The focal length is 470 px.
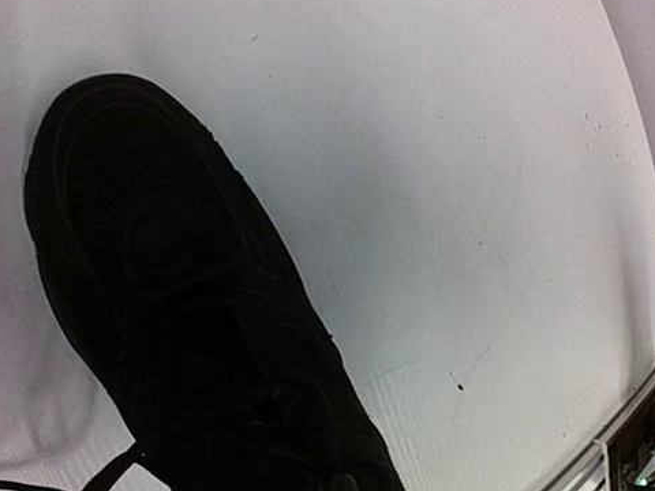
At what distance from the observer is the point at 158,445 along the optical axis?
0.13 m

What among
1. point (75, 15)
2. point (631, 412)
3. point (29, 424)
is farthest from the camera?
point (631, 412)

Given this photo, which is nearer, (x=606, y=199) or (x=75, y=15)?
(x=75, y=15)

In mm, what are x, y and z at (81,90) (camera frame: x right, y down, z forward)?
(-86, -54, 141)

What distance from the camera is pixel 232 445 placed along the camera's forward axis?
127 millimetres

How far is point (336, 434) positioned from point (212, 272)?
0.210 ft

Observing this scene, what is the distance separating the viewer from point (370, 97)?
273mm

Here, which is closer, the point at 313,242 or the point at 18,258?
the point at 18,258

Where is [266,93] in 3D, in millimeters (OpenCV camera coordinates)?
(-33, -82, 240)

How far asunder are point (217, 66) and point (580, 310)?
1.129ft

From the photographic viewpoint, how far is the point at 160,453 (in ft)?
0.43

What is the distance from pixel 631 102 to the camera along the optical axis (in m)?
0.46

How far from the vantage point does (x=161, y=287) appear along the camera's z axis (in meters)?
0.14

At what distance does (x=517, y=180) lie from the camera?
33.2 cm

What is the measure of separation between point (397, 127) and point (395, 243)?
7.3 centimetres

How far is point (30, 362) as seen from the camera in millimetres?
174

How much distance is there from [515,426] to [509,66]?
286 millimetres
